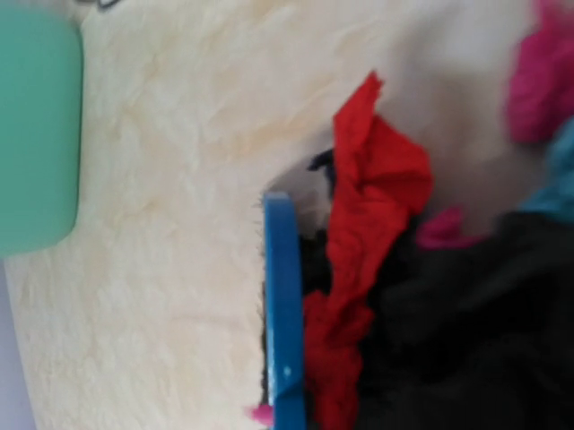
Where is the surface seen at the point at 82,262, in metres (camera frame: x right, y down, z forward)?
(-0.150, 0.035, 0.325)

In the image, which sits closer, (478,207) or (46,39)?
(478,207)

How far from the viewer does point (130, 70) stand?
249mm

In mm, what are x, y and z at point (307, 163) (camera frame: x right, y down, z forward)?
(9, -19, 164)

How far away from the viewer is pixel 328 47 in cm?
15.2

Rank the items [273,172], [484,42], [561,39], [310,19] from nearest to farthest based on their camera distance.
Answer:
[561,39] < [484,42] < [310,19] < [273,172]

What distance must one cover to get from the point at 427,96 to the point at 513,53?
28 mm

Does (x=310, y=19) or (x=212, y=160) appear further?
(x=212, y=160)

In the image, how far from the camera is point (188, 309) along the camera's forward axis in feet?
0.746

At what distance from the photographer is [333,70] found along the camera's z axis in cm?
15.2

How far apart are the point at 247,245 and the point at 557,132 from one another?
0.126 meters

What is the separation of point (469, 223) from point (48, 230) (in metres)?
0.290

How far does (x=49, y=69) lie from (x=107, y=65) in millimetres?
42

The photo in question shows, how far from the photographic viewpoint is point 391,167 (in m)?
0.118

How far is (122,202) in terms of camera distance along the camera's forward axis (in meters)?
0.269

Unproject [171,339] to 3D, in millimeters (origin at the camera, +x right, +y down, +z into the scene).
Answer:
(-61, 69, 243)

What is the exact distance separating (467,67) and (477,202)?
0.038m

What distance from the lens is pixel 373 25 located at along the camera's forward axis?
0.138 m

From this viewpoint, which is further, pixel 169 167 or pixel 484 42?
pixel 169 167

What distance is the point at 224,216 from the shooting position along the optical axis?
20.0 centimetres

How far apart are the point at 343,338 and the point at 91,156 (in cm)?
24.3

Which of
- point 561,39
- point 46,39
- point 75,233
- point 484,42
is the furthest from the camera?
point 75,233

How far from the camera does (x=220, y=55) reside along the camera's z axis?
19.2 cm
